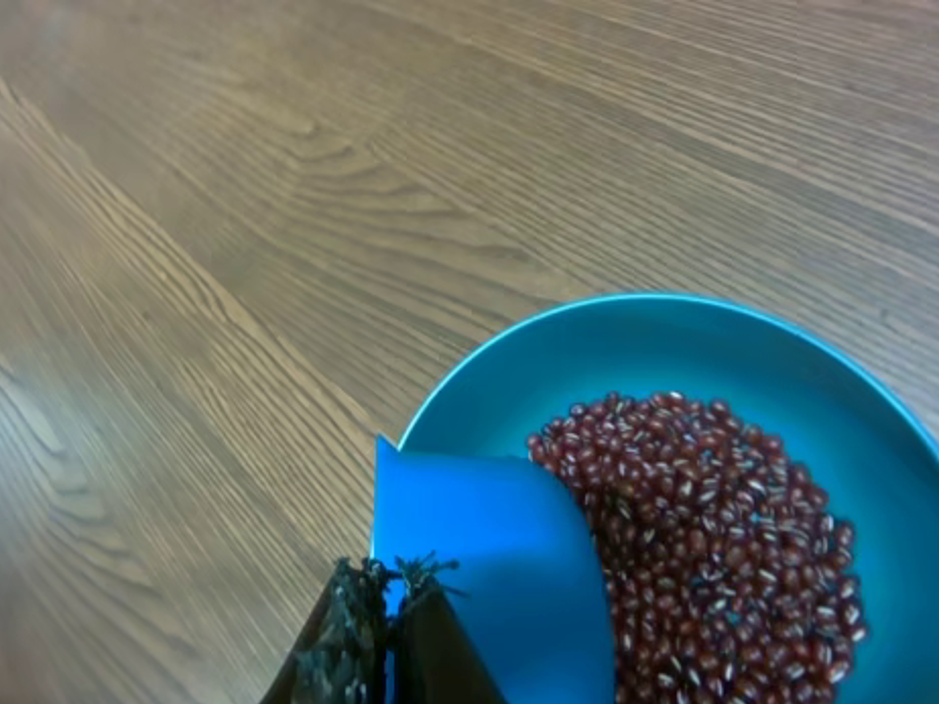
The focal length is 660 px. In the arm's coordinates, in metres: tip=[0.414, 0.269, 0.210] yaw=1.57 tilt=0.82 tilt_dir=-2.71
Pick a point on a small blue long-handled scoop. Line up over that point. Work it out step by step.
Small blue long-handled scoop: pixel (476, 509)
Going straight down, the gripper lands at: (470, 597)
Gap right in the picture ≈ -0.002 m
Gap up in the picture ≈ 0.017 m
Picture right, in the arm's axes = (cos(yaw), sin(yaw)) = (cos(1.57), sin(1.57)) = (0.001, 1.000)
Picture up, in the arm's axes = (-sin(yaw), cos(yaw)) = (-1.000, 0.001)
Move = gap right × picture right + gap up × picture up = -0.002 × (0.001, 1.000) + 0.017 × (-1.000, 0.001) = (-0.017, -0.002) m
Goal = tip + move = (0.414, 0.269) + (-0.017, -0.002) = (0.397, 0.267) m
Length of the move = √((-0.017)² + (-0.002)²) = 0.017 m
Lined up to begin with (within 0.02 m)? 0.017 < 0.02, so yes
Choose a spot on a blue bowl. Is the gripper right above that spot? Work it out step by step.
Blue bowl: pixel (635, 344)
Going straight down, the gripper lands at: (470, 597)
Gap right in the picture ≈ 0.026 m
Gap up in the picture ≈ 0.081 m
Picture right, in the arm's axes = (cos(yaw), sin(yaw)) = (cos(1.57), sin(1.57)) = (0.001, 1.000)
Picture up, in the arm's axes = (-sin(yaw), cos(yaw)) = (-1.000, 0.001)
Move = gap right × picture right + gap up × picture up = 0.026 × (0.001, 1.000) + 0.081 × (-1.000, 0.001) = (-0.081, 0.026) m
Goal = tip + move = (0.414, 0.269) + (-0.081, 0.026) = (0.333, 0.295) m
Length of the move = √((-0.081)² + 0.026²) = 0.085 m
Lined up (within 0.02 m)? 0.085 ≥ 0.02, so no
